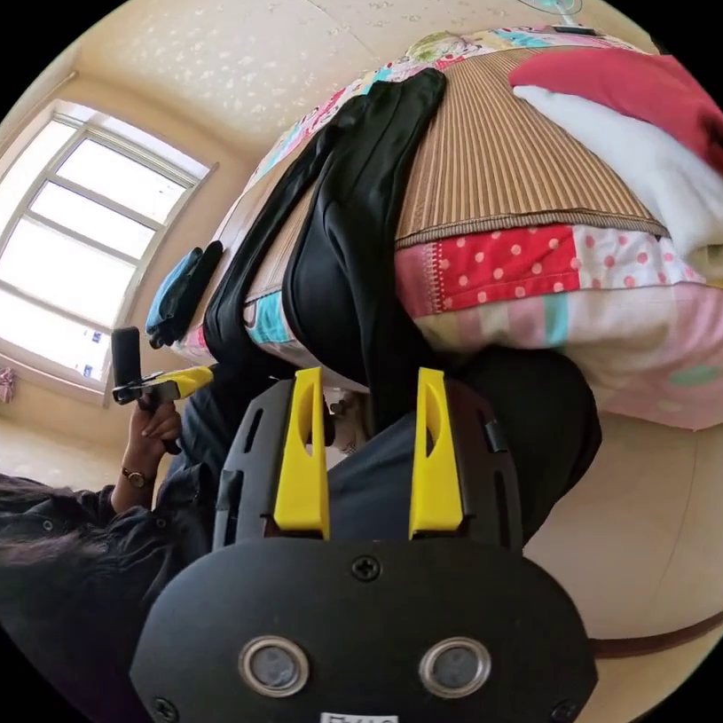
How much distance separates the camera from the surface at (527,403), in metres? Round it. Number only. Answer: 0.17
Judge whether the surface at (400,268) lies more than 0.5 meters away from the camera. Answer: No
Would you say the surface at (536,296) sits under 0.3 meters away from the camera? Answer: Yes
